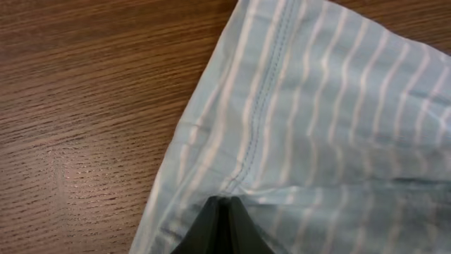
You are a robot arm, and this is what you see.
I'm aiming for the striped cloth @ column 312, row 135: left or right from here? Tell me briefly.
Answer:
In this image, the striped cloth @ column 312, row 135 sits on the gripper's right.
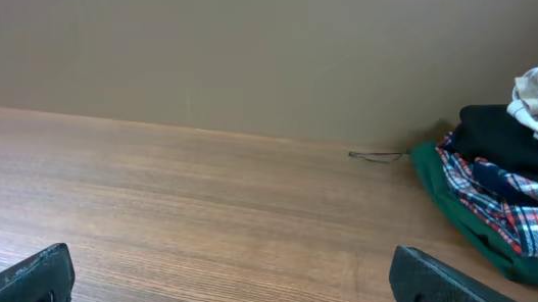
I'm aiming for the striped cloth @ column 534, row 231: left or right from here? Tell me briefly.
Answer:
In this image, the striped cloth @ column 534, row 231 sits on the gripper's right.
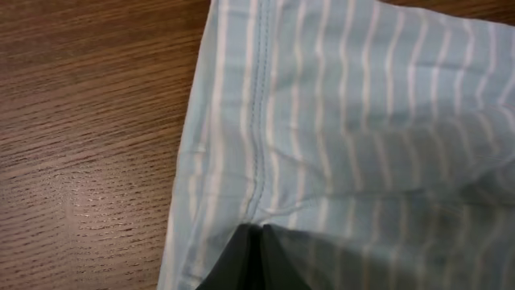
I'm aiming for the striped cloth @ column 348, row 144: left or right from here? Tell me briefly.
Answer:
In this image, the striped cloth @ column 348, row 144 sits on the gripper's right.
